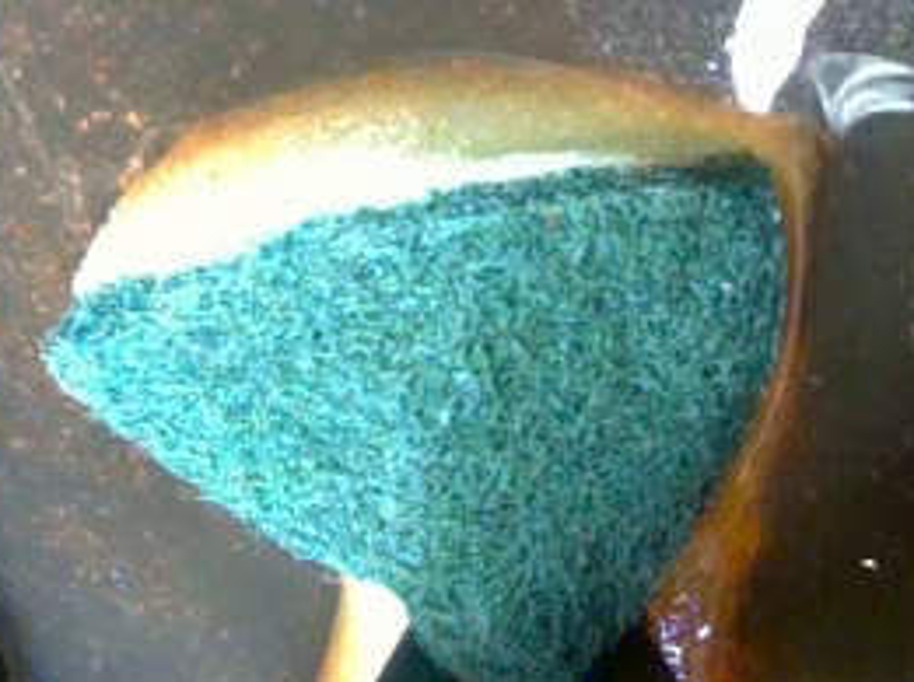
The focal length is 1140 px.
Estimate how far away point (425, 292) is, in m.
0.07
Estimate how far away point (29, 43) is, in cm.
9.9
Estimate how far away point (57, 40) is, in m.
0.10
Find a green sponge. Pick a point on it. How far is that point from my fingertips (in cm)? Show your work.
Where the fingertips would meet: pixel (523, 650), depth ≈ 9.5 cm
Green sponge: pixel (446, 382), depth ≈ 7.3 cm
Ahead = object depth − fingertip depth = 7.3 − 9.5 = -2.2 cm
Right of the fingertips ≈ -0.5 cm
Down from the fingertips ≈ -2.5 cm
Distance = √(ahead² + right² + down²) = √((-2.2)² + (-0.5)² + (-2.5)²) = 3.4 cm
